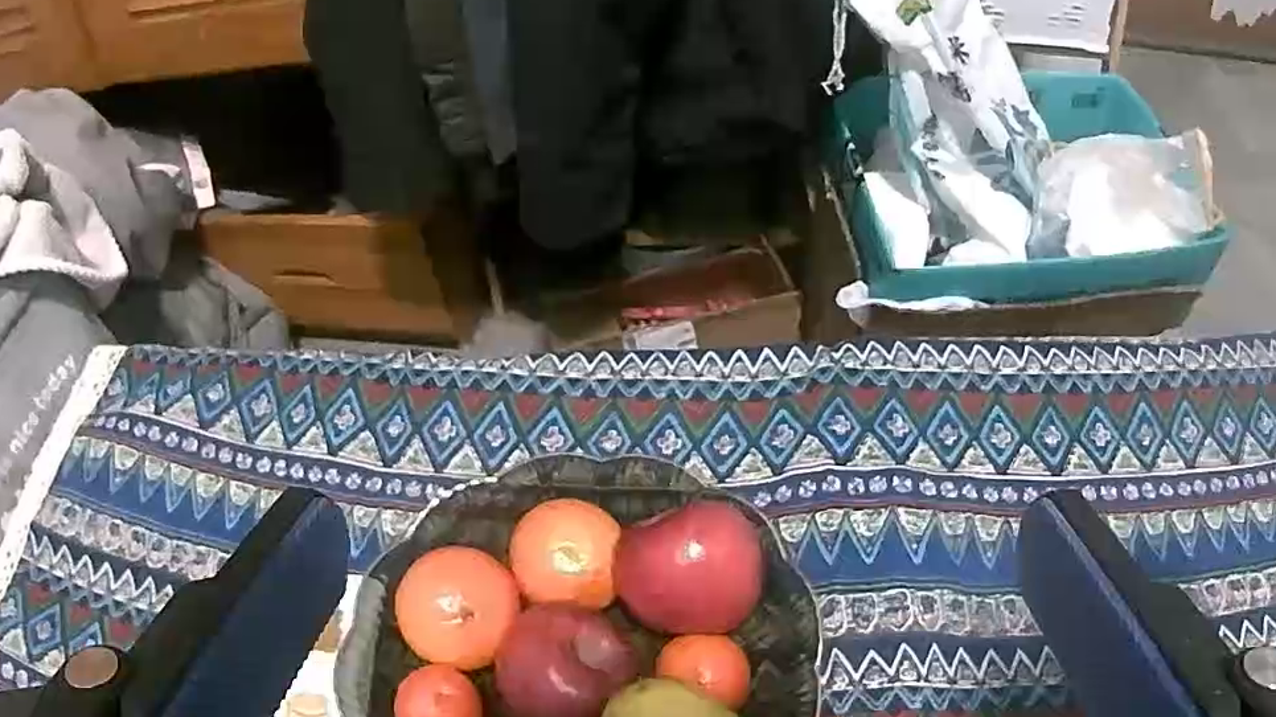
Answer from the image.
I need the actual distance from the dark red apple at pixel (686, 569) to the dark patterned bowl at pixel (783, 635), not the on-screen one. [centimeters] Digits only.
6.2
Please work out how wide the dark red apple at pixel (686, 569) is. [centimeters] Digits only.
7.1
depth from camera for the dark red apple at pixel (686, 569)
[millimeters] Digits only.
359
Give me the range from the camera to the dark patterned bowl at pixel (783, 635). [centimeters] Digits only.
36.5
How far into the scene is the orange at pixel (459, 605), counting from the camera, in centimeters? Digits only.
36.9
